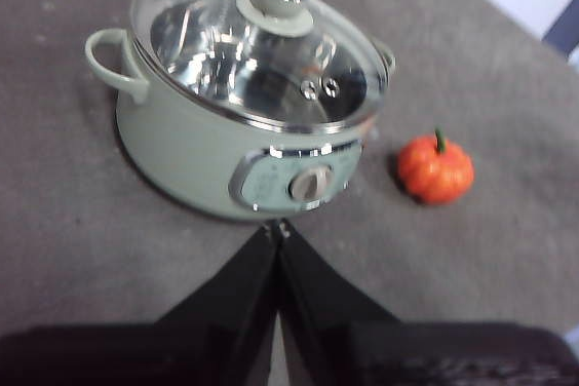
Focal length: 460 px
| side offset the pot near 197,150 | Left by 0.063 m. |
| fingertips to the pot near 197,150 along approach axis | 0.229 m. |
| the pumpkin near 436,170 camera distance | 0.507 m. |
| the pumpkin near 436,170 side-to-side offset | Right by 0.174 m. |
